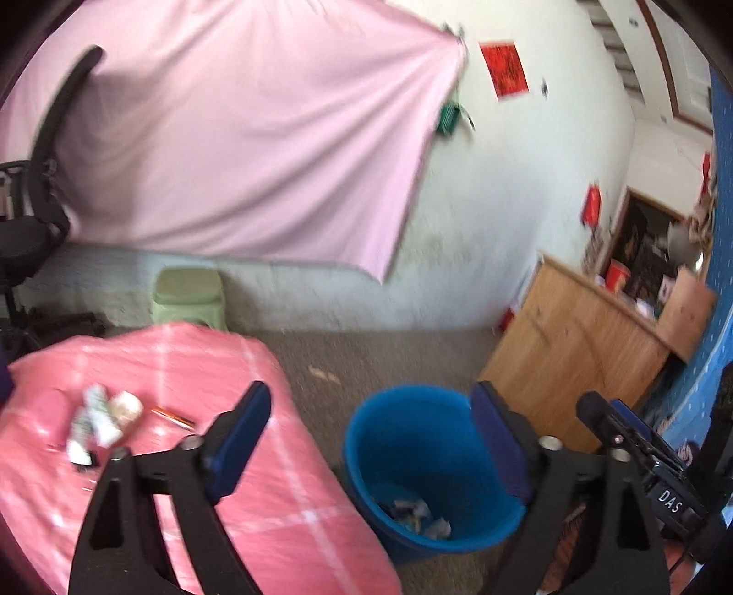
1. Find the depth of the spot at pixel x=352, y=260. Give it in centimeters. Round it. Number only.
113
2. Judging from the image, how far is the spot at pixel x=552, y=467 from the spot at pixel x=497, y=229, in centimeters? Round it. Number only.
163
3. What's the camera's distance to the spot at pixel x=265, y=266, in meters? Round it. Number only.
1.01
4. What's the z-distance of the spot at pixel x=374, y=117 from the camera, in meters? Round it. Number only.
0.83
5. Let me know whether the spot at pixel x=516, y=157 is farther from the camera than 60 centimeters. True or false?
True
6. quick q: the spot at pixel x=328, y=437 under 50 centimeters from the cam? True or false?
False
